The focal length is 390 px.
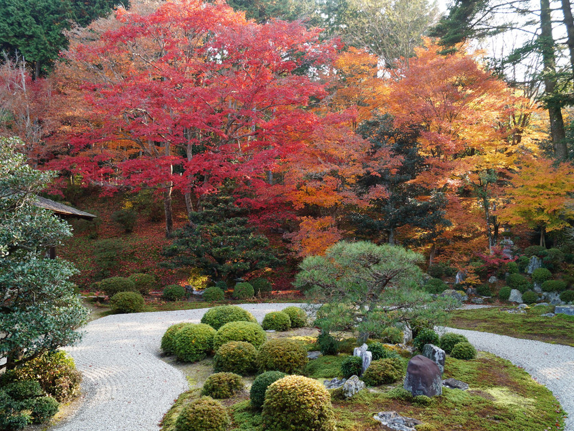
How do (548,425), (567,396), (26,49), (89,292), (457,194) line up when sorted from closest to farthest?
(548,425), (567,396), (89,292), (457,194), (26,49)

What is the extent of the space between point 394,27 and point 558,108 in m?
11.7

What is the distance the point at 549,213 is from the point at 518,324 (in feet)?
18.6

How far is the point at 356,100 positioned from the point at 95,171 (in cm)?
1359

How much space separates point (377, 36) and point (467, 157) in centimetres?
1278

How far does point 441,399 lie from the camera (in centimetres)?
566

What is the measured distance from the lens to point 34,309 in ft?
18.0

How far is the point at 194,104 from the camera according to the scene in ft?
50.1

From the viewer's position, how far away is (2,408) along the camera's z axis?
5312mm

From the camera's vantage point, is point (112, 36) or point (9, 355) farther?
point (112, 36)

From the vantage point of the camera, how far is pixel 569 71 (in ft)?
49.9

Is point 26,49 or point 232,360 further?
point 26,49

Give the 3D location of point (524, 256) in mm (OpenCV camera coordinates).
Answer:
(9066, 1574, 14615)

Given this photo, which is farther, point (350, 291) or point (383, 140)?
point (383, 140)

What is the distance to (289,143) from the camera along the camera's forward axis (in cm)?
1572

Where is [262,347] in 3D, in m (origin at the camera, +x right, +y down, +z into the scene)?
(-0.43, 2.35, 7.03)

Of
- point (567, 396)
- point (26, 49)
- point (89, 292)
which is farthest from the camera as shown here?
point (26, 49)

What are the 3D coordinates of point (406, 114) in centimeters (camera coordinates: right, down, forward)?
(493, -414, 1591)

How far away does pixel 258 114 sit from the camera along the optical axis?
1571cm

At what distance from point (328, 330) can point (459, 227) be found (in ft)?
36.5

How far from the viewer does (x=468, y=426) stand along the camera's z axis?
4.95m

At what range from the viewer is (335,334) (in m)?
8.85

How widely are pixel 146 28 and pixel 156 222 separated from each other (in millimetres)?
10212
